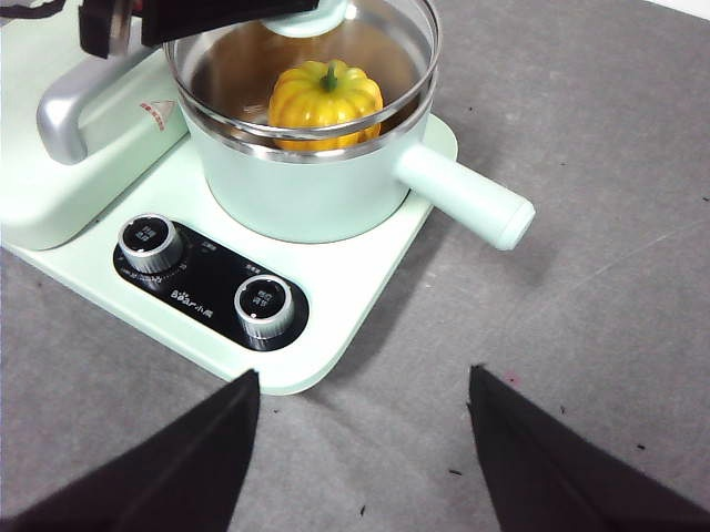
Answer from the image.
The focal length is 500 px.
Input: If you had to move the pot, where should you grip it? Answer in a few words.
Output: By its straight side handle.
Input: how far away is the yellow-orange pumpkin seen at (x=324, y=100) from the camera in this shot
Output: From the viewpoint of this photo, the yellow-orange pumpkin seen at (x=324, y=100) is 33.3 centimetres away.
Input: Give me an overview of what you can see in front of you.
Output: A pale mint-green cooking appliance sits on a dark grey surface, with two silver-rimmed knobs on its front panel. A matching pot with a side handle rests on it, and a small yellow-orange pumpkin is visible in the pot. A dark gripper-like part reaches in from the top, while two black fingers show at the bottom edge.
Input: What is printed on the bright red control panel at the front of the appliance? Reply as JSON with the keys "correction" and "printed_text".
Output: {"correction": "The control panel is black, not red.", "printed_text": "The brand name Bear, with Chinese characters beside it"}
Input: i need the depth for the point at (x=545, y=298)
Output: Seen from the camera, the point at (x=545, y=298) lies at a depth of 38.6 centimetres.
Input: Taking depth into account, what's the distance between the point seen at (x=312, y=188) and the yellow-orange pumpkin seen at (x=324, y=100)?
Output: In the real scene, the point seen at (x=312, y=188) and the yellow-orange pumpkin seen at (x=324, y=100) are separated by 8.2 centimetres, point to point.
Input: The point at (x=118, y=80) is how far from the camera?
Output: Seen from the camera, the point at (x=118, y=80) lies at a depth of 31.8 centimetres.
